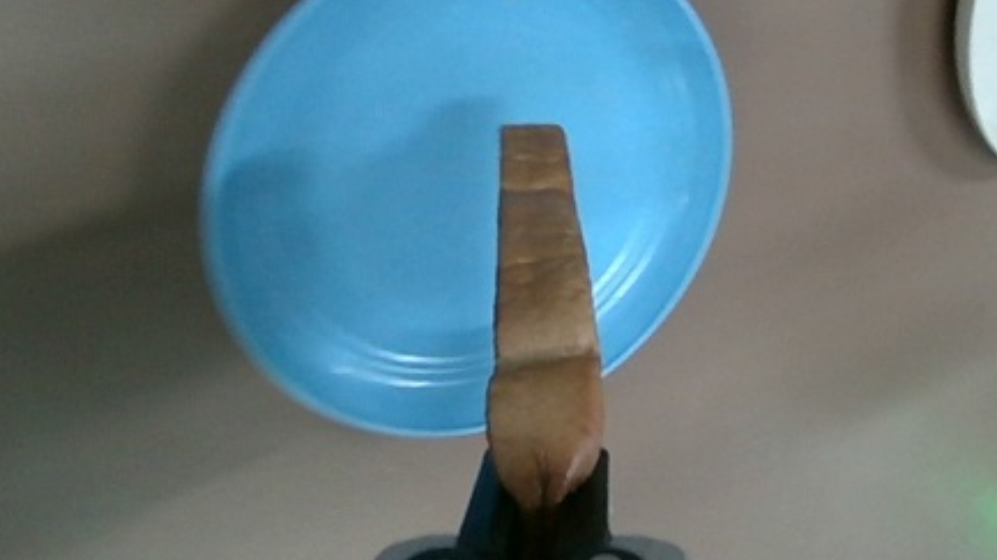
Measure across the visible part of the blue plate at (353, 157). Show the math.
Physical size: about 20.0 cm
Edges: (212, 287), (716, 57)
Apparent size = sqrt((716 - 212)^2 + (287 - 57)^2) = 554 px
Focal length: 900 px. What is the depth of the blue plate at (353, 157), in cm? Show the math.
Distance = focal length * physical size / apparent size = 900 * 20.0 / 554 = 32.5 cm
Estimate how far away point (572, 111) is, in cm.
35.2
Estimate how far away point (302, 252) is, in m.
0.31
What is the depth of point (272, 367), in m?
0.30
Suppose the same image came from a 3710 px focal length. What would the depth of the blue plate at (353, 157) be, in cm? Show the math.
Distance = focal length * physical size / apparent size = 3710 * 20.0 / 554 = 133.9 cm
